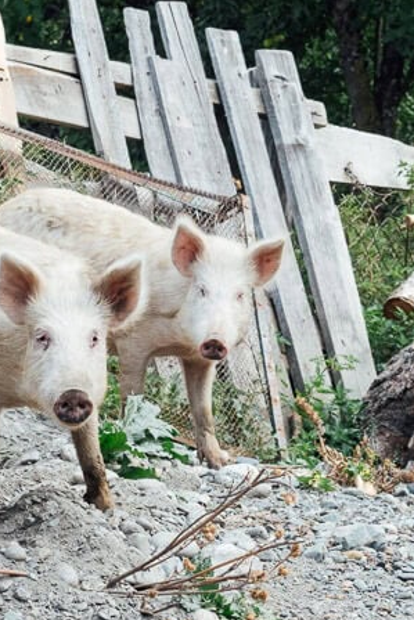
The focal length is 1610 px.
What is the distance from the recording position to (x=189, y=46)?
29.8 ft

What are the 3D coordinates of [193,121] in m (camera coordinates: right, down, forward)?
(-0.08, -1.05, 8.88)

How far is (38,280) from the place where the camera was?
490 centimetres

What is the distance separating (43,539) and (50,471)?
1.09m

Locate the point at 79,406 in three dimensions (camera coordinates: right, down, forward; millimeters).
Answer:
(-376, 283, 4777)

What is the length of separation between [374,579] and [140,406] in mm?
1551

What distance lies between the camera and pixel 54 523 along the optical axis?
5.21m

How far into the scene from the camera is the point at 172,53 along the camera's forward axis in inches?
355

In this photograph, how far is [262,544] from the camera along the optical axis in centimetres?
571

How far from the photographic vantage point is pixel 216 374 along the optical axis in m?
8.23

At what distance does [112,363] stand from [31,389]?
2974mm

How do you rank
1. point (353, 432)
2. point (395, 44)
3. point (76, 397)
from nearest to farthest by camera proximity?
point (76, 397)
point (353, 432)
point (395, 44)

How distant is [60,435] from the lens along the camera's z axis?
6931 mm

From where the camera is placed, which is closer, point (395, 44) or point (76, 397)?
point (76, 397)

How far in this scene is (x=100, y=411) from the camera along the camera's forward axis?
291 inches

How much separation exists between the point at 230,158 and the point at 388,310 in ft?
10.7

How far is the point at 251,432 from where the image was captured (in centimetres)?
813

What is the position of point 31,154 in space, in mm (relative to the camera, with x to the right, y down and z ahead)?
(-900, -795, 8194)

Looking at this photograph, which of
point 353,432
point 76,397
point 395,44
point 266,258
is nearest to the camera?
point 76,397

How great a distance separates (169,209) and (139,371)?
1548 millimetres

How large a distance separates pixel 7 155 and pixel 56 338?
328 cm

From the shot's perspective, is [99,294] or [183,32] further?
[183,32]

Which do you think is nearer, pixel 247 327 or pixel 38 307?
pixel 38 307
